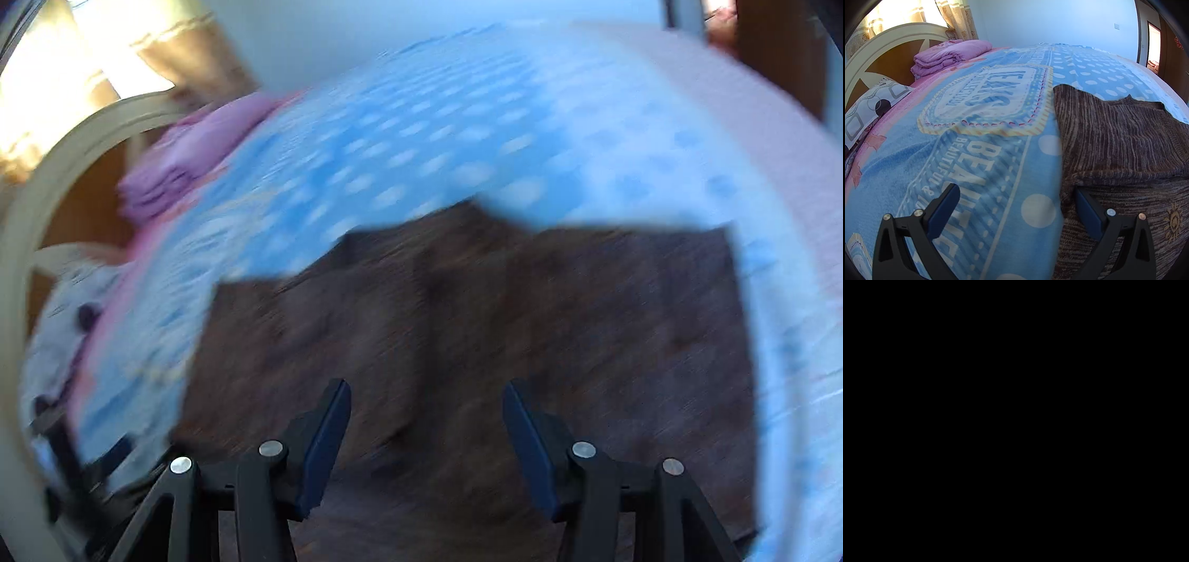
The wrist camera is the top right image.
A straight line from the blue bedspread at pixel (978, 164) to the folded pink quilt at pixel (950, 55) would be 79 cm long.
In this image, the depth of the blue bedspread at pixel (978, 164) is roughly 13 cm.
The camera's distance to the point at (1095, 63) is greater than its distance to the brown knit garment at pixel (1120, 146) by 25 cm.
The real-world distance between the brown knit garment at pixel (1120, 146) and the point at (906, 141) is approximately 33 cm.
